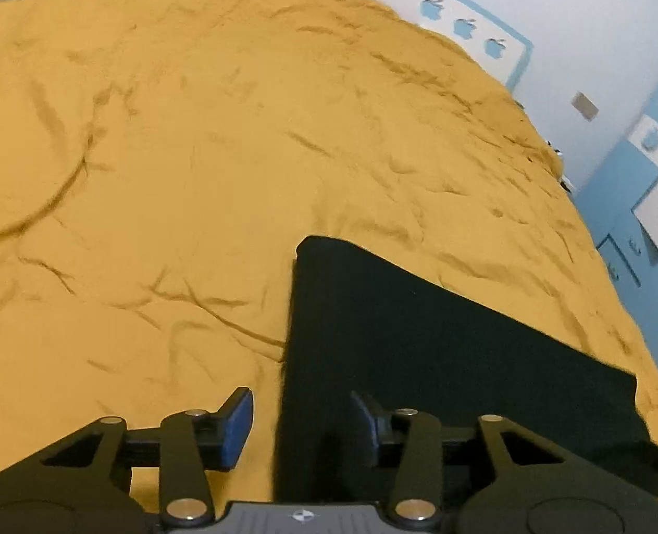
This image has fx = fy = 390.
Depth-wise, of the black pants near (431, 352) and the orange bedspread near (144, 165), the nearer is the black pants.
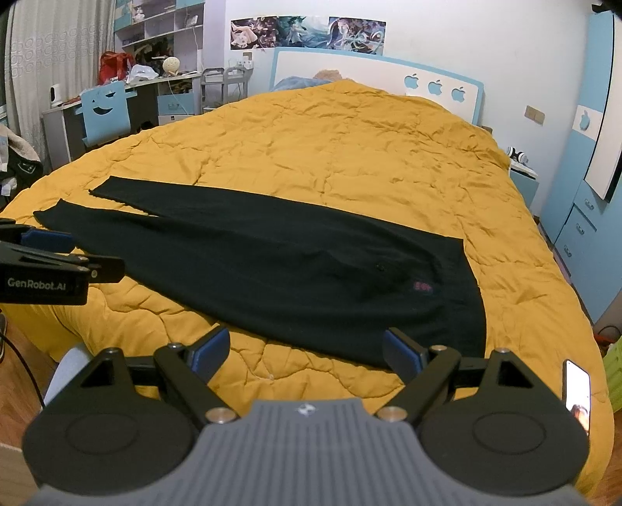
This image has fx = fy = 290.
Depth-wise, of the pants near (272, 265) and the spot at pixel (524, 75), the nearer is the pants near (272, 265).
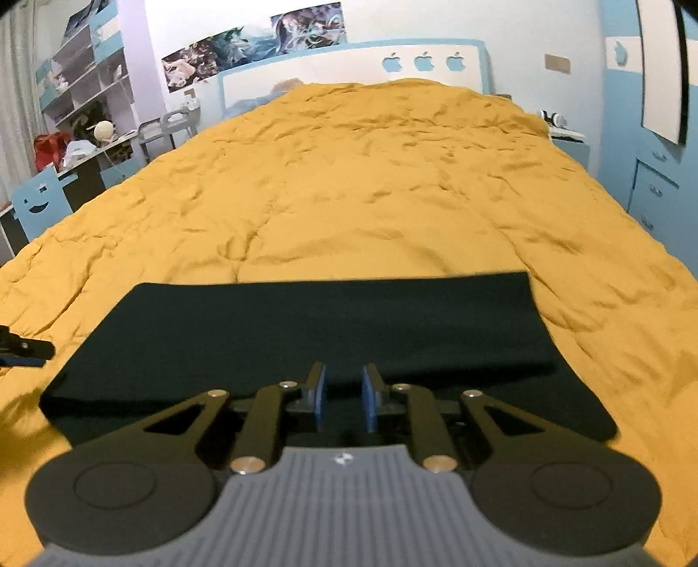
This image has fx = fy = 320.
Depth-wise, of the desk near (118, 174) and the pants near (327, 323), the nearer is the pants.
